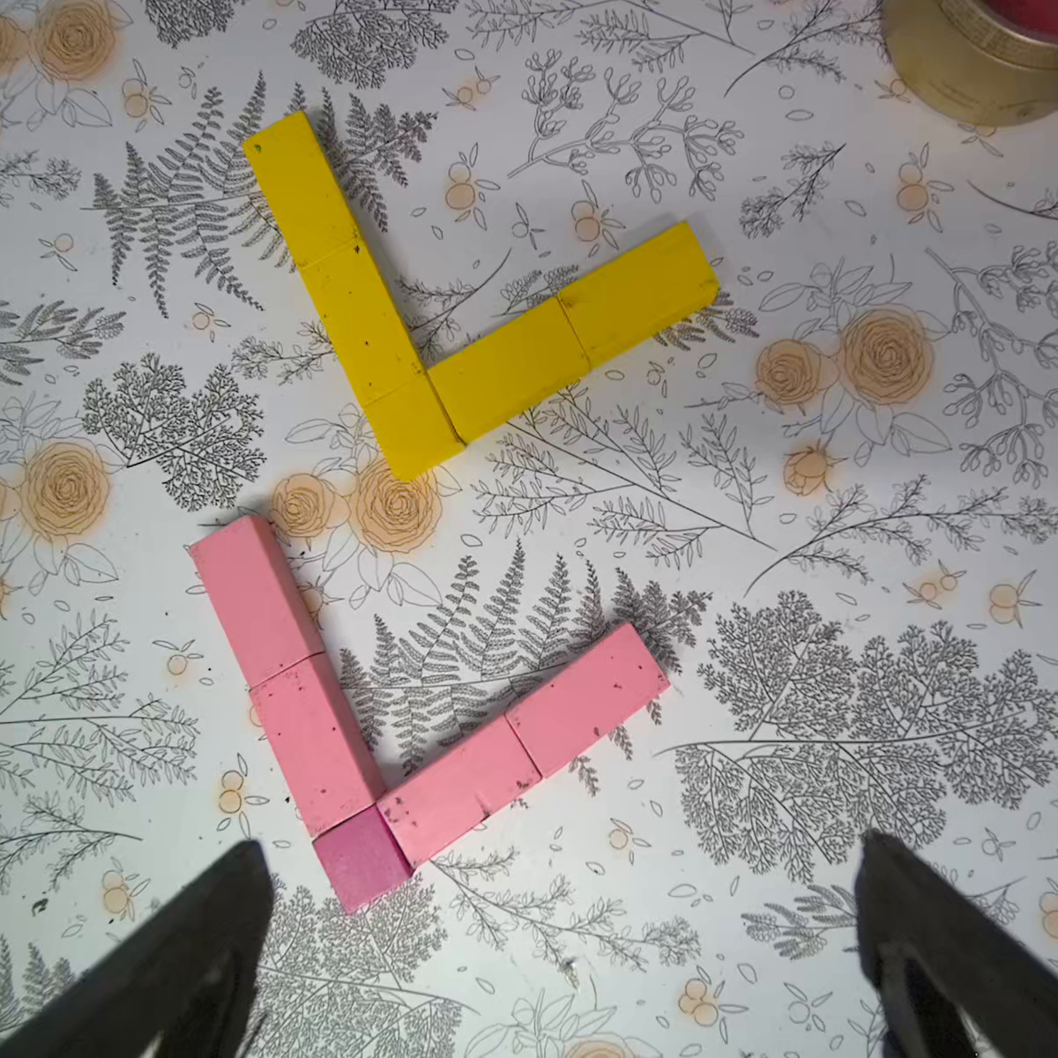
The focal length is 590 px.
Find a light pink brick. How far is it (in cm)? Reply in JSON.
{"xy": [616, 677], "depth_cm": 23.6}
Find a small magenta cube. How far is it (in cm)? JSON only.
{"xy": [358, 850], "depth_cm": 23.5}
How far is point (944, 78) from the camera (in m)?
0.247
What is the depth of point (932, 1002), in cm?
7.2
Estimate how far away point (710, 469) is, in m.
0.254
